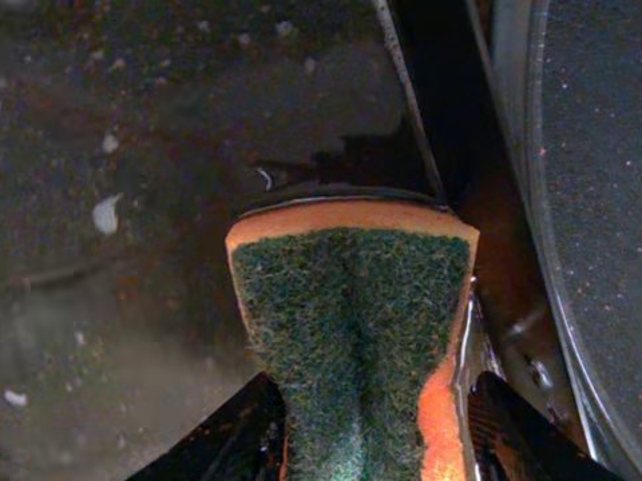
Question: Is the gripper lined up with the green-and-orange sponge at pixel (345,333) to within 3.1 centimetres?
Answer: yes

